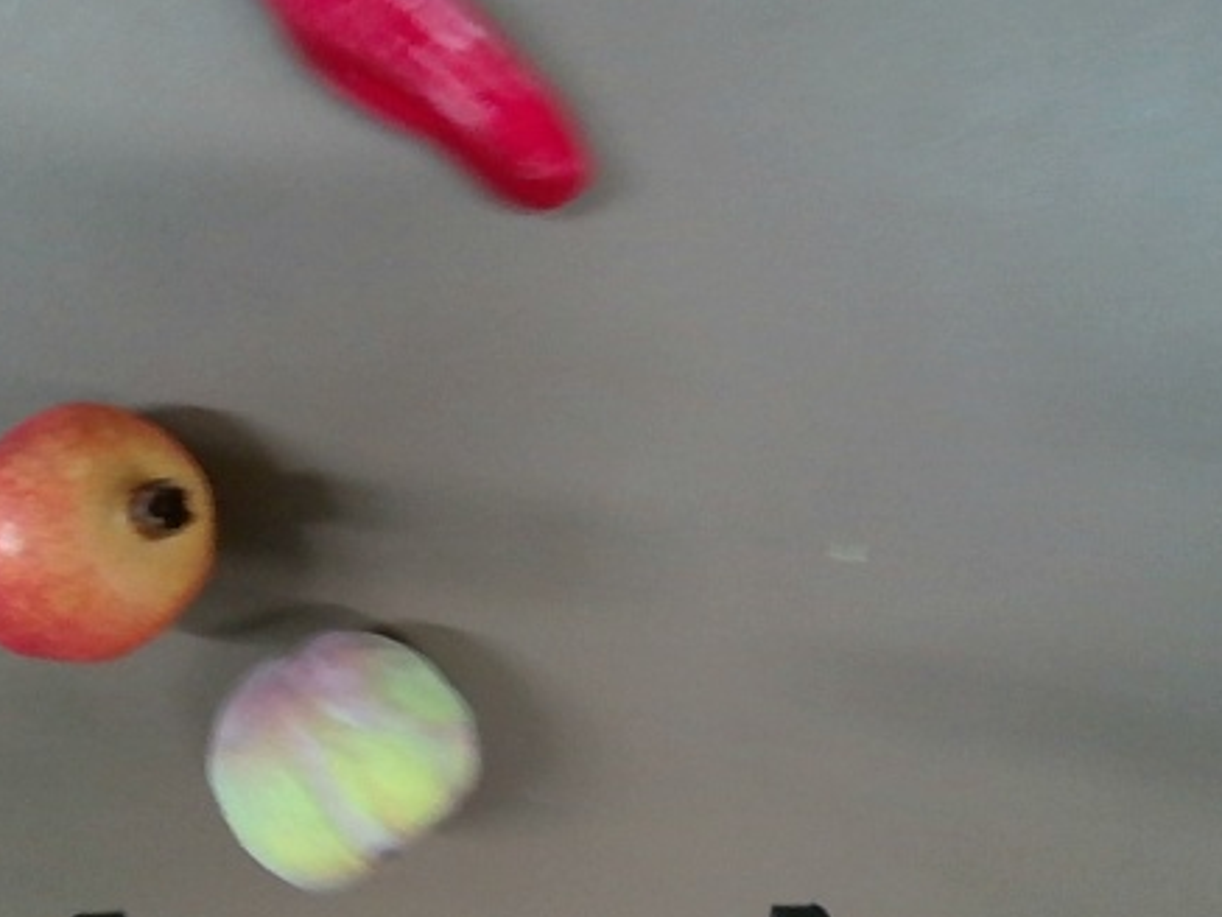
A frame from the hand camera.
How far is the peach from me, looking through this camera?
304 mm

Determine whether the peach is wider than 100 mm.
nope

